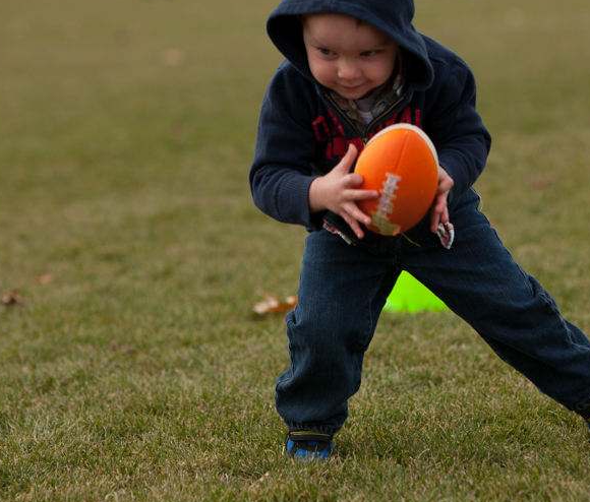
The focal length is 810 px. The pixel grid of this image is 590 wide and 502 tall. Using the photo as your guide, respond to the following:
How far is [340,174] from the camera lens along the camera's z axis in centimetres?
221

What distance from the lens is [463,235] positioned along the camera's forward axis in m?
2.49

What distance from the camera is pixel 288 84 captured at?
2.44 m

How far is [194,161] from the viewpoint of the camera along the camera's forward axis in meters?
7.14

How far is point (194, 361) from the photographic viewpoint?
3572mm

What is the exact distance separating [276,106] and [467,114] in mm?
598

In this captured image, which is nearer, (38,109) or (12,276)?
(12,276)

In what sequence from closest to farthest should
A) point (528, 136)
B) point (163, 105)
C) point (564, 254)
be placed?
1. point (564, 254)
2. point (528, 136)
3. point (163, 105)

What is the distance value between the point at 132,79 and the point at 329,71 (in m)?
9.21

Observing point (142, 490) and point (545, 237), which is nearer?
point (142, 490)

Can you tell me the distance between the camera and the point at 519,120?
7.78m

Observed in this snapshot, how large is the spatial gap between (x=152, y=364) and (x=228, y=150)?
4076mm

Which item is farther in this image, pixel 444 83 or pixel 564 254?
pixel 564 254

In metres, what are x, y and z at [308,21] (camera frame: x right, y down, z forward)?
(0.04, -0.64, 2.26)

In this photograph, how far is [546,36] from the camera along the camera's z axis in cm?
1314

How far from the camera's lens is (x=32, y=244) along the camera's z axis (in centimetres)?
535

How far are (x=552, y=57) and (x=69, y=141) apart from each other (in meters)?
6.79

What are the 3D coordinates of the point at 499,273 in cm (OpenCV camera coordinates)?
(63, 7, 247)

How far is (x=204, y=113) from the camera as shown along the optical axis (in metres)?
8.78

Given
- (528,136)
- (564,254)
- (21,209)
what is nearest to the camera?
(564,254)

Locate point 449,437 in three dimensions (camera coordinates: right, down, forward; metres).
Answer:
(0.52, 0.63, 2.71)

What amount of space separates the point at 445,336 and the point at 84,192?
147 inches

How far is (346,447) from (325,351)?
1.48 feet
